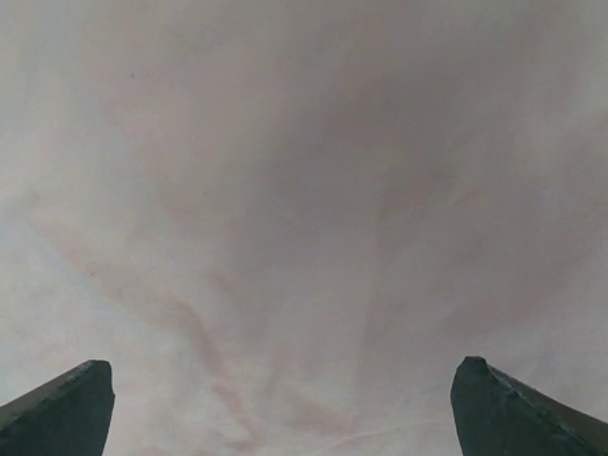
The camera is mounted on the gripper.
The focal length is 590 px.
Advance the TCP 0.033 m along its approach direction: would it remain short of the pinched pink cloth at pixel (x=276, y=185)?
=> Yep.
